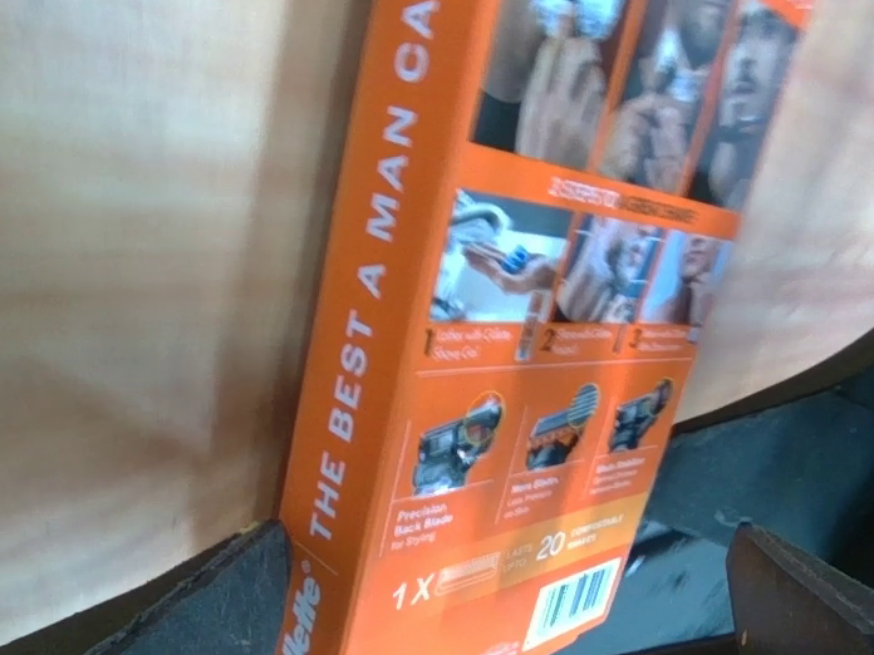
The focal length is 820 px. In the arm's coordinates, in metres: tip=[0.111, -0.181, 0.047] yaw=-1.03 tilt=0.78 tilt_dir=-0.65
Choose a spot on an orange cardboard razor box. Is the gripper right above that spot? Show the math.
Orange cardboard razor box: at (566, 103)
Going straight down, the gripper lands at: (467, 507)
Offset right in the picture ≈ 0.026 m
Offset up in the picture ≈ 0.070 m
Picture right, in the arm's axes = (cos(yaw), sin(yaw)) = (cos(-1.03), sin(-1.03)) = (0.515, -0.857)
Picture up, in the arm's axes = (-sin(yaw), cos(yaw)) = (0.857, 0.515)
Move = offset right * picture right + offset up * picture up = 0.026 * (0.515, -0.857) + 0.070 * (0.857, 0.515) = (0.073, 0.014) m
Goal = tip + move = (0.111, -0.181) + (0.073, 0.014) = (0.184, -0.167) m
Distance to move = sqrt(0.073^2 + 0.014^2) = 0.074 m
Lined up (within 0.02 m)? 0.074 >= 0.02, so no
